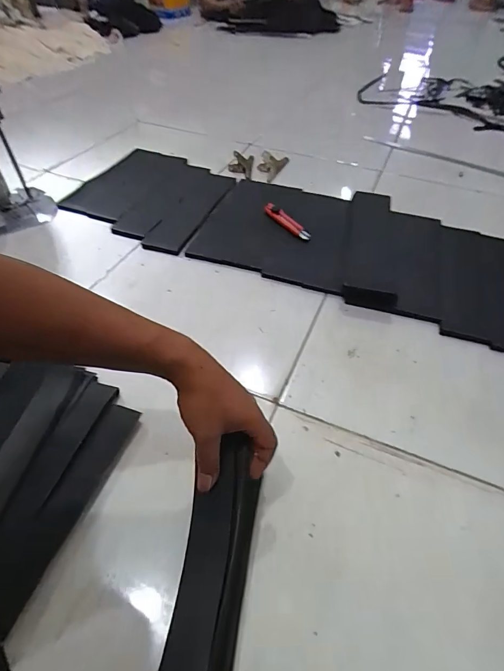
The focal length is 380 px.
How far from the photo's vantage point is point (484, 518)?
0.438 meters

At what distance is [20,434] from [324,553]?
394mm

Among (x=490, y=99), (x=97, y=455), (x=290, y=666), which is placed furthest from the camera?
(x=490, y=99)

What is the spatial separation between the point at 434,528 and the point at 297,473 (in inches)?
6.49

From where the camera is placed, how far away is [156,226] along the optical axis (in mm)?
866

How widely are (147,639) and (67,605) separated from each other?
86 millimetres

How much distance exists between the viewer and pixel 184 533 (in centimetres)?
44.8

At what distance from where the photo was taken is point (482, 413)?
0.529m

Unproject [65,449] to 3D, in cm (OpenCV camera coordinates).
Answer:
(-23.2, 14.2, 49.6)

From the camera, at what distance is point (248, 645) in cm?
37.7

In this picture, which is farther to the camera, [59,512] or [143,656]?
[59,512]

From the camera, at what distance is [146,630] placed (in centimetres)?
38.9

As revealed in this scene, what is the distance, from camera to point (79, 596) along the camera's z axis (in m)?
0.405

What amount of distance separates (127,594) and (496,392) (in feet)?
1.775

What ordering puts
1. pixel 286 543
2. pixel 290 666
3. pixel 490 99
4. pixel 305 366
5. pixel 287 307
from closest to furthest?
pixel 290 666 < pixel 286 543 < pixel 305 366 < pixel 287 307 < pixel 490 99

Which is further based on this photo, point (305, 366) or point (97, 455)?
point (305, 366)

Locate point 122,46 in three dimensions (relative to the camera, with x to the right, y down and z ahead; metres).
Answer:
(-0.679, -1.531, 1.952)

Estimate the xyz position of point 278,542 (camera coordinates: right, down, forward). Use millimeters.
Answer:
(30, 228, 433)

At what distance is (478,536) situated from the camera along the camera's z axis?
1.393 feet

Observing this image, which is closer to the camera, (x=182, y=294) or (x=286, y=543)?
(x=286, y=543)

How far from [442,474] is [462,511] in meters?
0.044

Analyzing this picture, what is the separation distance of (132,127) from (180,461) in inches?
50.05

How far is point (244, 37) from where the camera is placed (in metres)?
2.302
